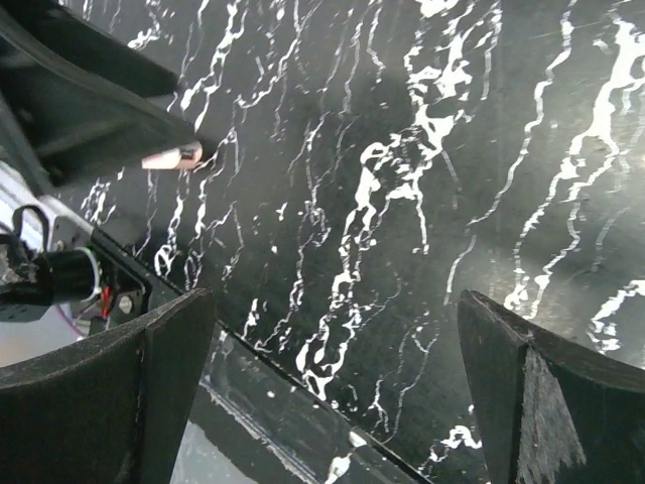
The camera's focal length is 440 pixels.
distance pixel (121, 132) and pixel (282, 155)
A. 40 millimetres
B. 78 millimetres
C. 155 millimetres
C
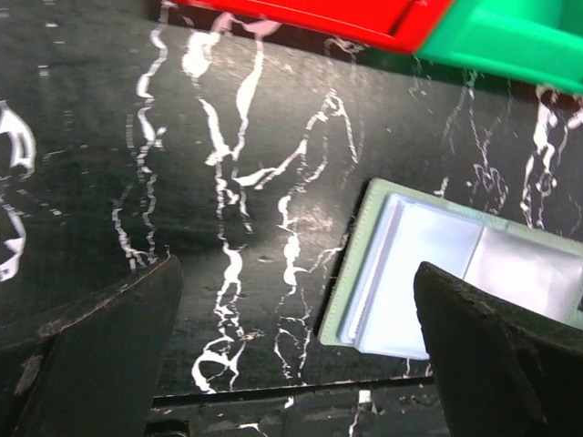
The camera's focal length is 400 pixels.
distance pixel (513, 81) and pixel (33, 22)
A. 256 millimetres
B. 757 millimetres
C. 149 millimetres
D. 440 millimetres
A
